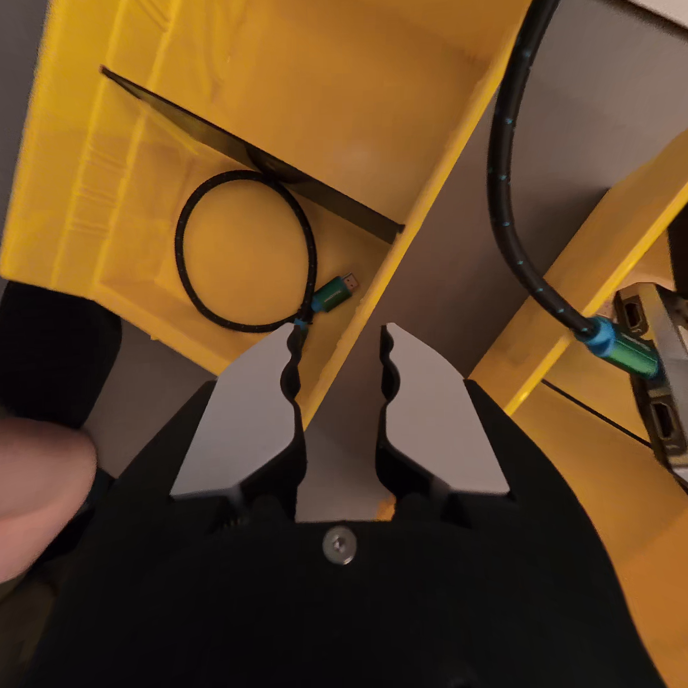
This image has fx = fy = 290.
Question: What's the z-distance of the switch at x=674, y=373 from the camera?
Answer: It's about 11.6 cm away.

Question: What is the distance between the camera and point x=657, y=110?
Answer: Point x=657, y=110 sits about 18.4 cm away.

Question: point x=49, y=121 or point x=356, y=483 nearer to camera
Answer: The nearer one is point x=49, y=121.

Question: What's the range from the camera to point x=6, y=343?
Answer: 29.9 cm from the camera.

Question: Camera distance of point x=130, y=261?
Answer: That's 24.2 cm.

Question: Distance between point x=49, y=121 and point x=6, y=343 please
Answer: approx 26.3 cm

